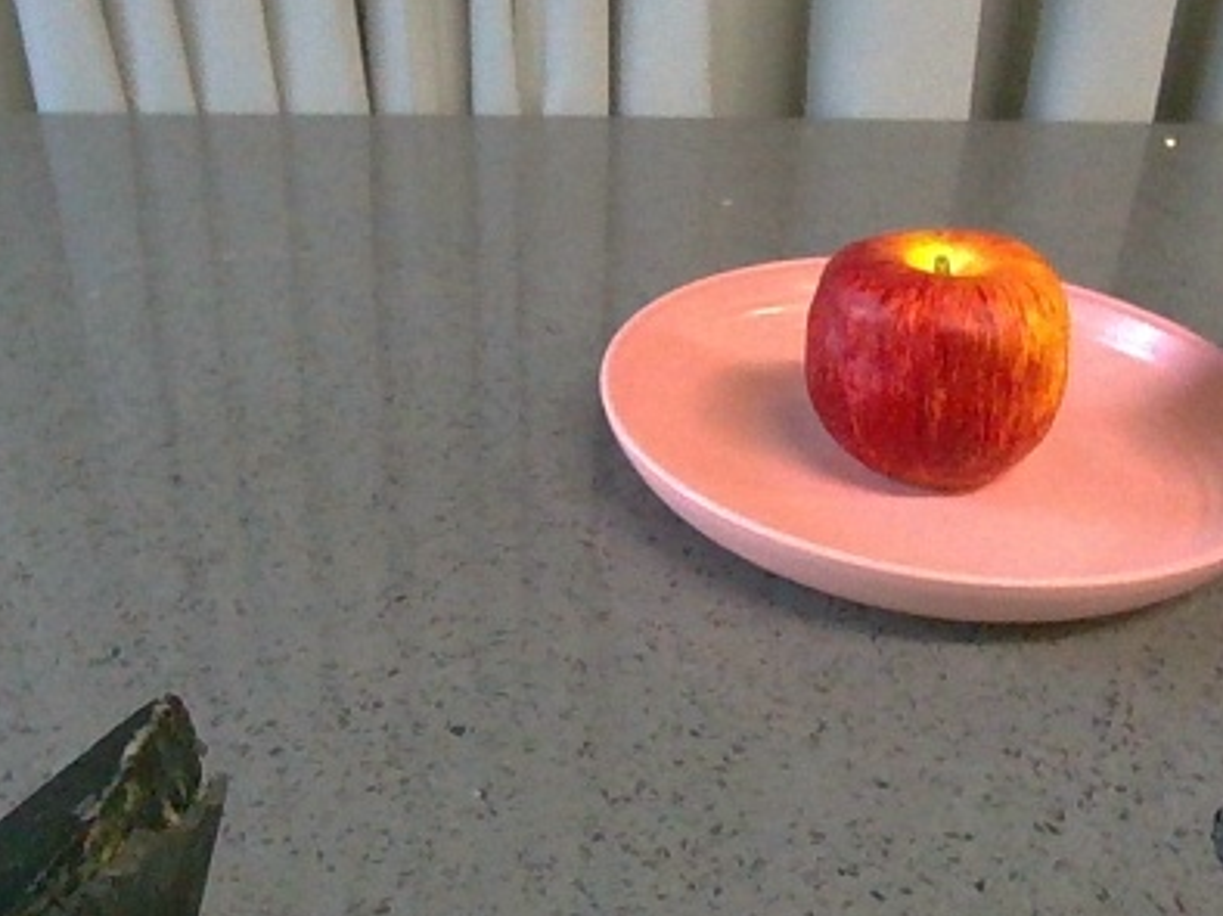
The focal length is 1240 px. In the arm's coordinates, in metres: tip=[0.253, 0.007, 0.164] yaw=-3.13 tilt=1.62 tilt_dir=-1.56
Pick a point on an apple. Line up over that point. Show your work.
Apple: pixel (942, 355)
Where the gripper would land: below the picture
Error right in the picture: about 0.082 m
Error up in the picture: about 0.208 m
Picture right, in the arm's axes = (cos(yaw), sin(yaw)) = (cos(-3.13), sin(-3.13)) = (-1.000, -0.012)
Picture up, in the arm's axes = (-sin(yaw), cos(yaw)) = (0.012, -1.000)
Move = error right * picture right + error up * picture up = 0.082 * (-1.000, -0.012) + 0.208 * (0.012, -1.000) = (-0.080, -0.209) m
Target = tip + move = (0.253, 0.007) + (-0.080, -0.209) = (0.173, -0.202) m
Distance to move = sqrt((-0.080)^2 + (-0.209)^2) = 0.224 m
Lined up before moving (within 0.02 m)? 0.224 >= 0.02, so no
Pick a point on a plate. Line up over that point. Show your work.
Plate: pixel (740, 451)
Where the gripper would land: below the picture
Error right in the picture: about 0.040 m
Error up in the picture: about 0.247 m
Picture right, in the arm's axes = (cos(yaw), sin(yaw)) = (cos(-3.13), sin(-3.13)) = (-1.000, -0.012)
Picture up, in the arm's axes = (-sin(yaw), cos(yaw)) = (0.012, -1.000)
Move = error right * picture right + error up * picture up = 0.040 * (-1.000, -0.012) + 0.247 * (0.012, -1.000) = (-0.037, -0.247) m
Target = tip + move = (0.253, 0.007) + (-0.037, -0.247) = (0.216, -0.240) m
Distance to move = sqrt((-0.037)^2 + (-0.247)^2) = 0.250 m
Lined up before moving (within 0.02 m)? 0.250 >= 0.02, so no
